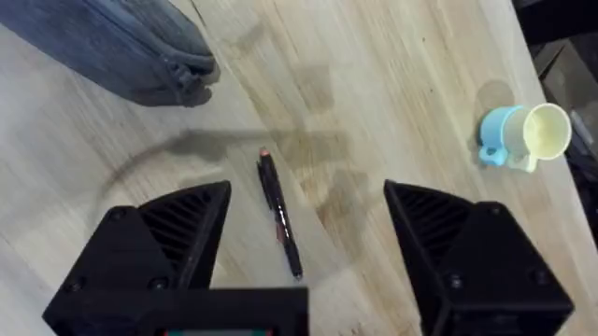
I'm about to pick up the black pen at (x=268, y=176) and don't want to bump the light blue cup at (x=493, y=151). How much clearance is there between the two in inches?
about 8.5 in
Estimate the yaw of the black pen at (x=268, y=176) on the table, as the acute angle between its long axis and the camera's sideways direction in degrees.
about 75 deg
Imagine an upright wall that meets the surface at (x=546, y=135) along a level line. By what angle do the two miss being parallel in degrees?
about 56 deg
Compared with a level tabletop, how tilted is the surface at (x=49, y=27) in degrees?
about 51 deg
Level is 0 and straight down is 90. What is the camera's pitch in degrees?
about 73 deg
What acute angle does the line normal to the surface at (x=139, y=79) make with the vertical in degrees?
about 63 deg
